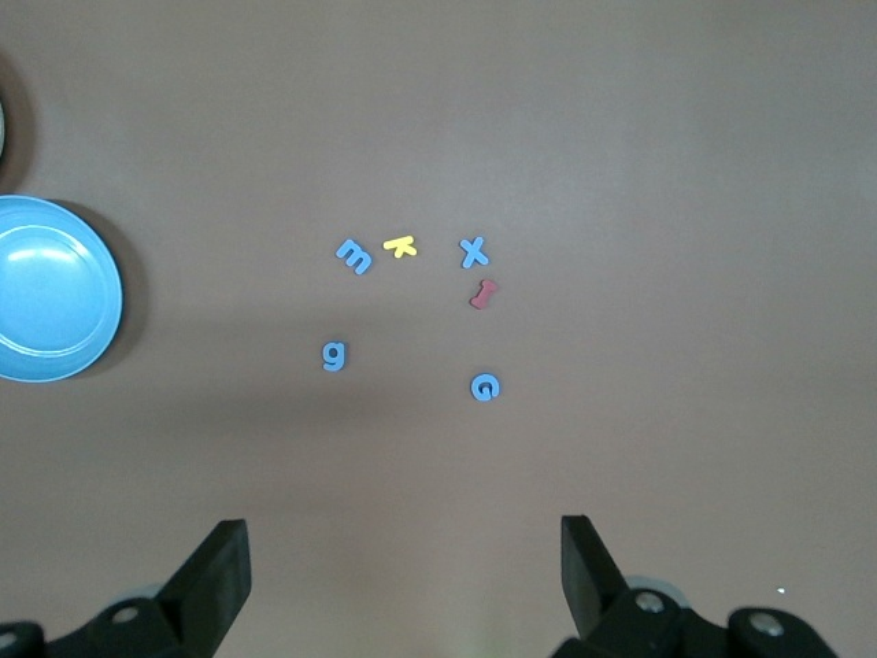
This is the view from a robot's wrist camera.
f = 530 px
<question>Looking at this frame, how far are the fingertips from the red letter @ (483, 294)? (in centimetres) A rough figure will do.</question>
<answer>45cm</answer>
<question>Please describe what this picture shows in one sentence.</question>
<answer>Several small colored letters and a blue plate lie on a plain grayish-brown surface, with two black gripper fingers at the bottom edge.</answer>
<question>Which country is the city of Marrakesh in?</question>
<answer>Marrakesh is in Morocco.</answer>
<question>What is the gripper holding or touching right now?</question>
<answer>Nothing</answer>
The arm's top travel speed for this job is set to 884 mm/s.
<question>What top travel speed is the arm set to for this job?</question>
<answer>The arm's top travel speed is set to 884 mm/s.</answer>
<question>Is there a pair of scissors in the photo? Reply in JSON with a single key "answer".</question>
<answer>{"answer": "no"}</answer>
<question>What would it take, sideways and vertically, for the arm to point at the yellow letter @ (400, 246)? (in centimetres) A rough figure will do.</question>
<answer>Left: 3cm, up: 10cm</answer>
